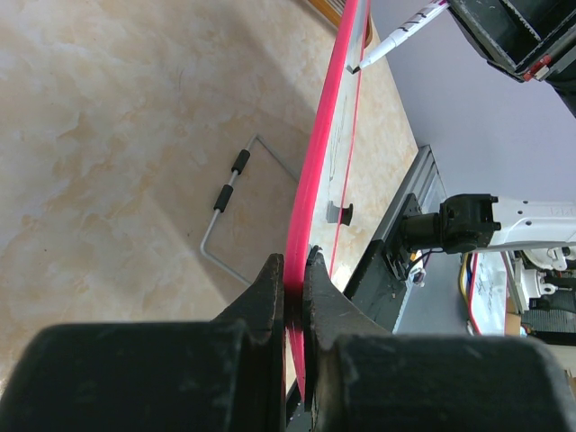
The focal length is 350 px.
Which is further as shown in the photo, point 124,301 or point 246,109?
point 246,109

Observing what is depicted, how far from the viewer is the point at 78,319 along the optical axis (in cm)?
22.3

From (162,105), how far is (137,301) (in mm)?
159

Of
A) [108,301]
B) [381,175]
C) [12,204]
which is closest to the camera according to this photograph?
[12,204]

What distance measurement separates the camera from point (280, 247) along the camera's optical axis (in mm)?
382

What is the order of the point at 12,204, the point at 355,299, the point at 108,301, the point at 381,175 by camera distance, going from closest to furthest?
the point at 12,204 < the point at 108,301 < the point at 355,299 < the point at 381,175

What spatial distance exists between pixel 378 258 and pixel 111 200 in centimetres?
40.9

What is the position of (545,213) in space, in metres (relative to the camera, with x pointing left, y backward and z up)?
(-0.371, -0.509, 0.004)

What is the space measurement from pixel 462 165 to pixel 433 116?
0.139 m

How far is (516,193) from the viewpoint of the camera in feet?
2.676

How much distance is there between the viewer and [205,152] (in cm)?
32.0

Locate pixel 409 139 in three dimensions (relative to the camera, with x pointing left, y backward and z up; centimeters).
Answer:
(-25.7, -76.8, 16.8)

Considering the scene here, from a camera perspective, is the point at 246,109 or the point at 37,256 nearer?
the point at 37,256

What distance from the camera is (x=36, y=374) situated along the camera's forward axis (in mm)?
37

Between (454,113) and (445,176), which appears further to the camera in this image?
(445,176)

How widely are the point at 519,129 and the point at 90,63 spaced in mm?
788

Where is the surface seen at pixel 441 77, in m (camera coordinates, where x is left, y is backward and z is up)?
(-0.316, -0.740, 0.294)

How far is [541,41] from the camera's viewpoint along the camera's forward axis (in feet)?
0.815

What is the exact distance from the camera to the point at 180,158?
29.8cm

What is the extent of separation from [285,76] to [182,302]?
0.981ft

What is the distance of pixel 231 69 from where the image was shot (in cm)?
36.2

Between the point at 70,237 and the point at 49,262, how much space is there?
1.9cm

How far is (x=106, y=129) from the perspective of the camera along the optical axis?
0.829 feet
